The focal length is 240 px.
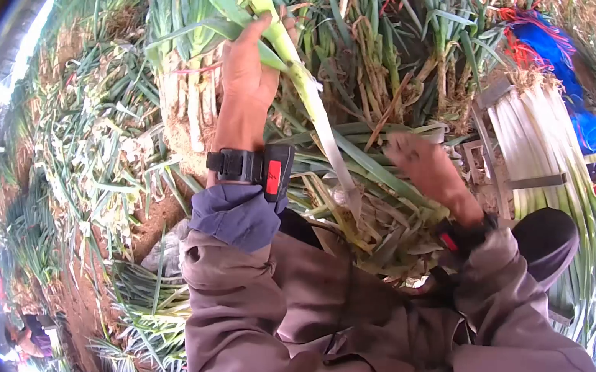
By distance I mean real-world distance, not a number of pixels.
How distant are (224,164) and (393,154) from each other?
253mm

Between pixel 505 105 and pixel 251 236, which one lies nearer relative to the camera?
pixel 251 236

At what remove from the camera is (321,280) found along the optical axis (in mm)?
342

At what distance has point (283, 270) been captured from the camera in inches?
12.94

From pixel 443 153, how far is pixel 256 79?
0.28 meters

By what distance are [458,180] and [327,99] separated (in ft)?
1.79

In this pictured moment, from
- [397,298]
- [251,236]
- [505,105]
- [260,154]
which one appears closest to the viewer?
[251,236]

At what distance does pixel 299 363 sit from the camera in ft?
0.70

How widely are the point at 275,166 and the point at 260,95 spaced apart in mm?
89

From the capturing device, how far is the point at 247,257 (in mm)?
256

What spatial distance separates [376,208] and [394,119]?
34.6 centimetres

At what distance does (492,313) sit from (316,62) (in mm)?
913

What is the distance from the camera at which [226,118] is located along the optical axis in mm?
256

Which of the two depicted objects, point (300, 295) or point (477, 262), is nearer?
point (477, 262)

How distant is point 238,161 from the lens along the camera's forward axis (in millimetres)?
258

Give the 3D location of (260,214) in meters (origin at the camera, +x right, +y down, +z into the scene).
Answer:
(-0.040, 0.030, 0.247)

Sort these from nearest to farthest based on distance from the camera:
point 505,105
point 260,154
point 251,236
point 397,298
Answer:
point 251,236
point 260,154
point 397,298
point 505,105

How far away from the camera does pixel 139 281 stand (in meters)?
0.85

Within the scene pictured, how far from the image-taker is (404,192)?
53.6cm

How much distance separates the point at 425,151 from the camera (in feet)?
1.00

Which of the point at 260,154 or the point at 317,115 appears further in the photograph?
the point at 317,115

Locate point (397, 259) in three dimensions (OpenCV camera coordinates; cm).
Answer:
(24.8, 18.5, 53.5)

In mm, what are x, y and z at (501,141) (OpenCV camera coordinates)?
(584, -141, 485)
